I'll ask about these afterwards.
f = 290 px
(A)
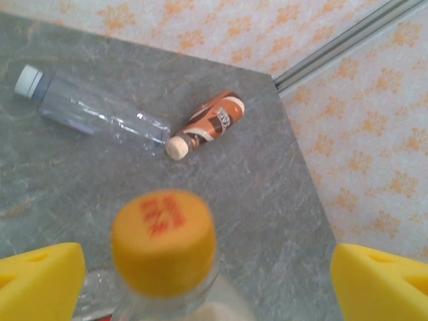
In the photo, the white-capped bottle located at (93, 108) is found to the left of the gripper.
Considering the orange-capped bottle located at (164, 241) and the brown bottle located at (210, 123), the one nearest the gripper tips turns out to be the orange-capped bottle.
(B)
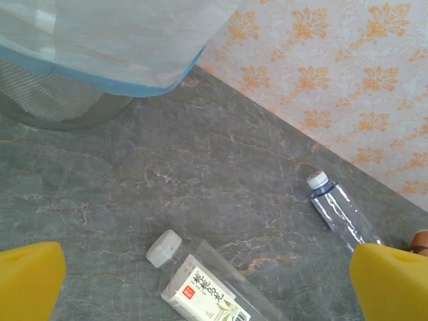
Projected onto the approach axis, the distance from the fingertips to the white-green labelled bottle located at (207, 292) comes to 13cm.
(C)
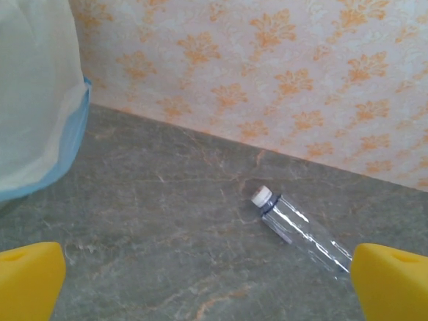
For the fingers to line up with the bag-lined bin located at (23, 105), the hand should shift 12cm to the left.
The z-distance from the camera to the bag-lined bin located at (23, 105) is 19cm.
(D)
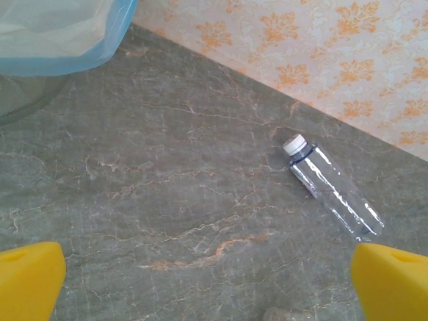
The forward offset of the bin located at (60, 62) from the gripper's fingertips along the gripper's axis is 13cm.
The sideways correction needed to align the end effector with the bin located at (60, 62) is 10cm to the left.
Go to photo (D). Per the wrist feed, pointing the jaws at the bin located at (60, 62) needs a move up.
